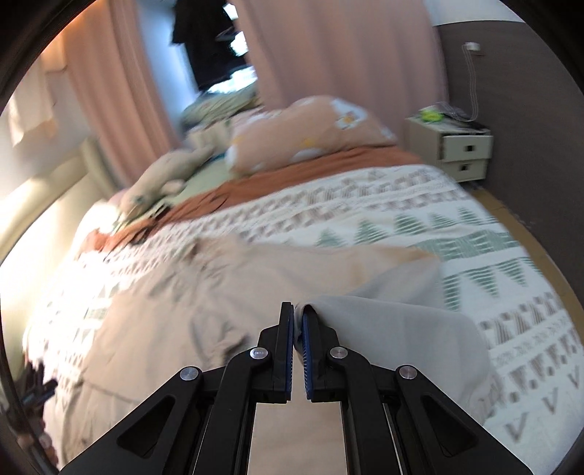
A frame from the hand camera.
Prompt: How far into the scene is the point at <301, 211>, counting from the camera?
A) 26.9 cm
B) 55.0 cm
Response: B

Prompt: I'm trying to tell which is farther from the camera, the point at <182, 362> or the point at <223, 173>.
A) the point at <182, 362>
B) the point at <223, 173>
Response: B

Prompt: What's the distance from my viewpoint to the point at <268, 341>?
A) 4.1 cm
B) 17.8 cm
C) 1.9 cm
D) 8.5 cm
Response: D

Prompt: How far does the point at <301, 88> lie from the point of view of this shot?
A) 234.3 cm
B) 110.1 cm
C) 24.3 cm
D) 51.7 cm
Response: B

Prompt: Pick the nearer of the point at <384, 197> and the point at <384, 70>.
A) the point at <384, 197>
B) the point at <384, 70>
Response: A

